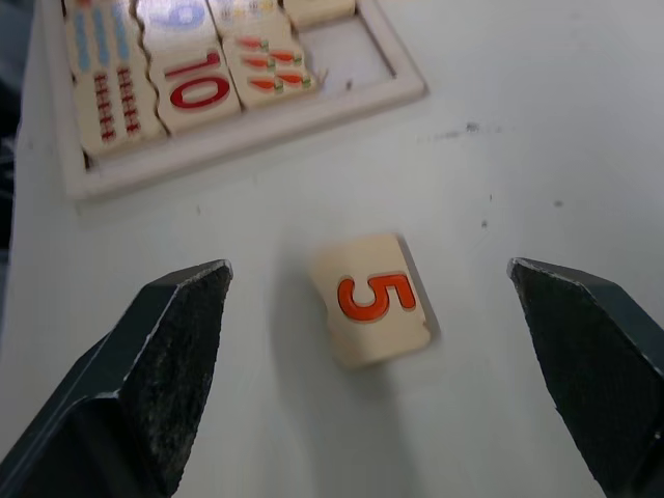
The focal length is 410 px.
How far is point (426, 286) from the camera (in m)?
0.120
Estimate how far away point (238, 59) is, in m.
0.148
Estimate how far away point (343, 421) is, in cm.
10.6
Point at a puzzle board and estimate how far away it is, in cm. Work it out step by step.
Pixel: (358, 64)
Opposite edges: (53, 100), (409, 59)
Apparent size = sqrt((409 - 53)^2 + (100 - 59)^2) = 358 px
Real size: about 13.3 cm
Distance from the camera = focal length * real size / apparent size = 410 * 13.3 / 358 = 15.2 cm
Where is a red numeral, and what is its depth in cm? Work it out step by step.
Pixel: (371, 311)
Opposite edges: (374, 277), (378, 319)
Apparent size = sqrt((378 - 374)^2 + (319 - 277)^2) = 42 px
Real size: about 1.2 cm
Distance from the camera = focal length * real size / apparent size = 410 * 1.2 / 42 = 11.7 cm
